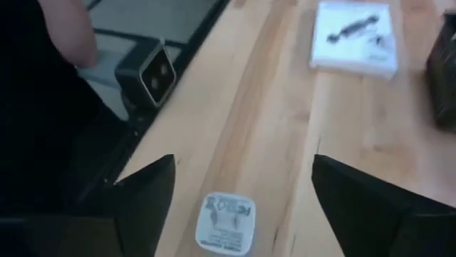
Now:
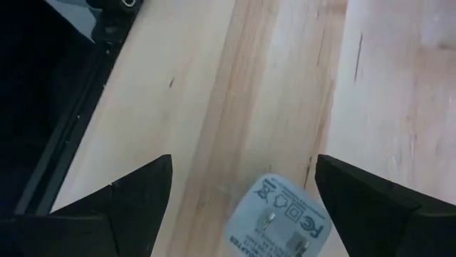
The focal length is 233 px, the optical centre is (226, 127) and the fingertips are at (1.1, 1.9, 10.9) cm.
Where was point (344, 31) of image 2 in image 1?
[307, 133]
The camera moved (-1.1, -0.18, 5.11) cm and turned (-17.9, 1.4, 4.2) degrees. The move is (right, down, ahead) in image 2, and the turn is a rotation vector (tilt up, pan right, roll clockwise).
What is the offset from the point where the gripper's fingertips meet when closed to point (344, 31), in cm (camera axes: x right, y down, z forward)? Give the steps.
In image 1: (307, 133)
Lens distortion: small
Corrected for the turn = (307, 133) rotated by (17.9, -1.4, -4.2) degrees = (302, 53)
Shift in x = 302 - 344 = -42 px
Pixels from centre = 302 - 226 = 76 px
Depth = (focal length * move right - pixels from centre * move ahead) / shift = (233 * (-1.1) - 76 * 5.11) / (-42) = (-256.3 - 388.36) / (-42) = -644.66 / (-42) = 15.3 cm
Right of the camera = (x - centre x) * depth / focal length = (344 - 226) * 15.3 / 233 = 7.7 cm
Down from the camera = (y - centre y) * depth / focal length = (31 - 127) * 15.3 / 233 = -6.3 cm
From the fingertips = (right, down, depth) - fingertips = (7.7, -6.3, 15.3) - (1.1, 1.9, 10.9) = (6.6, -8.2, 4.4) cm
Between the fingers? no
